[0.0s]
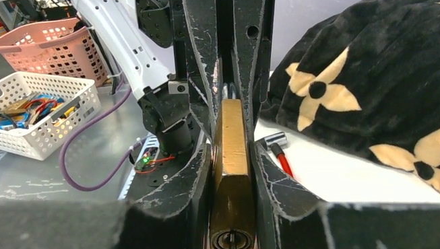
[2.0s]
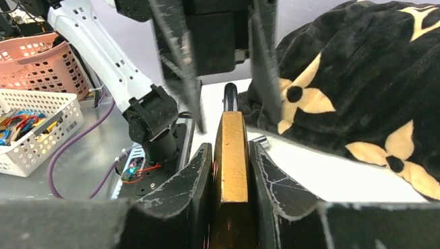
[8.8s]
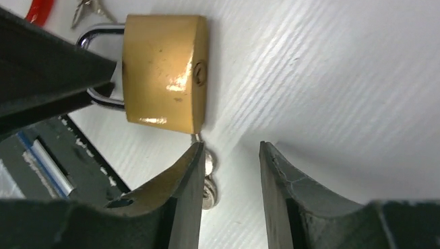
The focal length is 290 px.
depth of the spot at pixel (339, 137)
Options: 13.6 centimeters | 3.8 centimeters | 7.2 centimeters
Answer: 13.6 centimeters
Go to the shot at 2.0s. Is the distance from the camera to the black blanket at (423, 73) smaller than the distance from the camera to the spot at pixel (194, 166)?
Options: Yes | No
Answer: No
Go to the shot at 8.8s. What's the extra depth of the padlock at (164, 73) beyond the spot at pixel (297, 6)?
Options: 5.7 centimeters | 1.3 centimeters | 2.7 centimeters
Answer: 2.7 centimeters
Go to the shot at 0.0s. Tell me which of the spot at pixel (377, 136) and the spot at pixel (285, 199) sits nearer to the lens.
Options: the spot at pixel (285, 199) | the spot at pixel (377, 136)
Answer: the spot at pixel (285, 199)
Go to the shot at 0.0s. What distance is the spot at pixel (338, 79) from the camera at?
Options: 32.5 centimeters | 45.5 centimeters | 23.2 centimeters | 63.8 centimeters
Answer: 45.5 centimeters
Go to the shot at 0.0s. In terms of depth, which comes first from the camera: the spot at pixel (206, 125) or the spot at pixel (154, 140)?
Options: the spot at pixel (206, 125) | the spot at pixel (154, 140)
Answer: the spot at pixel (206, 125)
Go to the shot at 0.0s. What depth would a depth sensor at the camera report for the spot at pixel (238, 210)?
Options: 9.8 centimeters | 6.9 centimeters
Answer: 9.8 centimeters
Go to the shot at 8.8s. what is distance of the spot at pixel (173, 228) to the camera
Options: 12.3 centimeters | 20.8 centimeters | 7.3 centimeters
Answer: 7.3 centimeters
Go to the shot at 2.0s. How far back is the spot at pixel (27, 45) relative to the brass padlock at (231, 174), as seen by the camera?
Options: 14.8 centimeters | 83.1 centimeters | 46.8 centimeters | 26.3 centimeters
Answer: 83.1 centimeters
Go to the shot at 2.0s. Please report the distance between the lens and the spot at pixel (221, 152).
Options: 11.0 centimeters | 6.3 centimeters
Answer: 11.0 centimeters
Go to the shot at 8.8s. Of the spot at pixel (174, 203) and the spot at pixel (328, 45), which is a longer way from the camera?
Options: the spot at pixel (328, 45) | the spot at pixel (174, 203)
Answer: the spot at pixel (328, 45)
